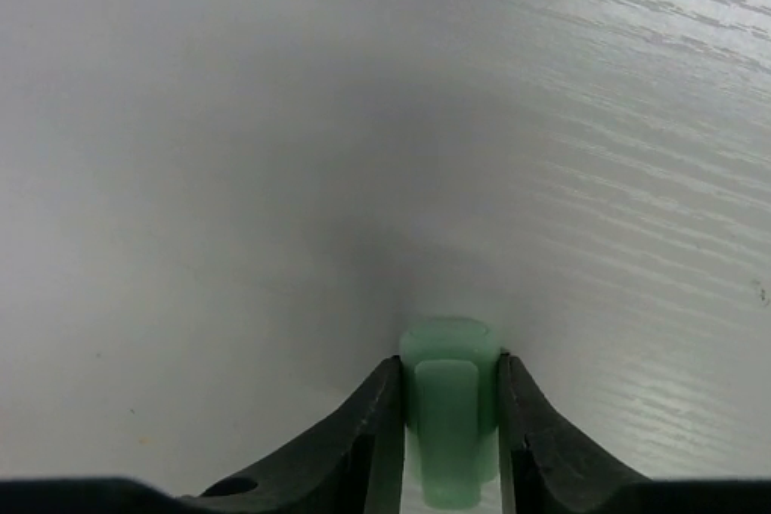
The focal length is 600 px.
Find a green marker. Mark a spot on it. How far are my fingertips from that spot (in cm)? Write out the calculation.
Where the fingertips would meet: pixel (453, 370), depth ≈ 14.9 cm
Green marker: pixel (449, 356), depth ≈ 13.6 cm
Forward = object depth - fingertip depth = 13.6 - 14.9 = -1.3 cm
Right of the fingertips ≈ 0.0 cm
Down from the fingertips ≈ -0.5 cm
Total distance = √(forward² + right² + down²) = √((-1.3)² + 0.0² + (-0.5)²) = 1.4 cm
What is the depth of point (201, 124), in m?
0.134
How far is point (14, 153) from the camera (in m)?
0.139
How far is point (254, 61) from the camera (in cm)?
12.9
